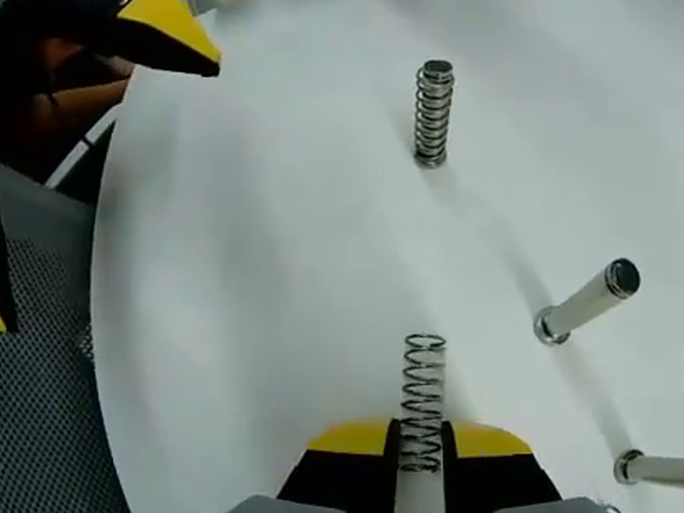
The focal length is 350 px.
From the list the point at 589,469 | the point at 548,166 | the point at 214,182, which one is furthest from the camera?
the point at 214,182

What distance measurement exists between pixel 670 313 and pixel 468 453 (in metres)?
0.134

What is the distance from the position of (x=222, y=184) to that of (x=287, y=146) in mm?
43

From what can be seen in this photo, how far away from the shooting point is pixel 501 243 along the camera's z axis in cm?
14.5

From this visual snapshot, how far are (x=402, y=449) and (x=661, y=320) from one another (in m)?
0.138

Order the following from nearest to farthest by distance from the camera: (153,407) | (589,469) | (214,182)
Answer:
(589,469) < (153,407) < (214,182)

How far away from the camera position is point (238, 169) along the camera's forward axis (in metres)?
0.191

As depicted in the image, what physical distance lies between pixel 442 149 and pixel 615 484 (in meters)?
0.179

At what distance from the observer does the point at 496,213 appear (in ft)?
0.498

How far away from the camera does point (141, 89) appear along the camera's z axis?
27.4 cm

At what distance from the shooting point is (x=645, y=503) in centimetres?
7.7

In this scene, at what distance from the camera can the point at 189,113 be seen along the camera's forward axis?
0.753ft

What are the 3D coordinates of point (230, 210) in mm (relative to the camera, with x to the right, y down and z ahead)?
(-60, -24, 178)

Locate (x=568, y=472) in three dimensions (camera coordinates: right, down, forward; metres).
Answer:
(0.085, 0.087, 0.096)

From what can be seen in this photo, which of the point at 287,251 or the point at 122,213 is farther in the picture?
the point at 122,213

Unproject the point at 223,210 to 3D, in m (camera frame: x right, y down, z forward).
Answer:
(-0.064, -0.025, 0.179)

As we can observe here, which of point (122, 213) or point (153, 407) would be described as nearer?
point (153, 407)

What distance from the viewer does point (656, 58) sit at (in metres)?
0.208

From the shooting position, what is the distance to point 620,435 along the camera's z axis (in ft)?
0.314

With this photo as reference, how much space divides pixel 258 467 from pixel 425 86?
0.556 feet

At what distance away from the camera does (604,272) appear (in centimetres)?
7.8

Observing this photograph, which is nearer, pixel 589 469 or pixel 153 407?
pixel 589 469

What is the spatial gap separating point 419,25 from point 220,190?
0.211 metres
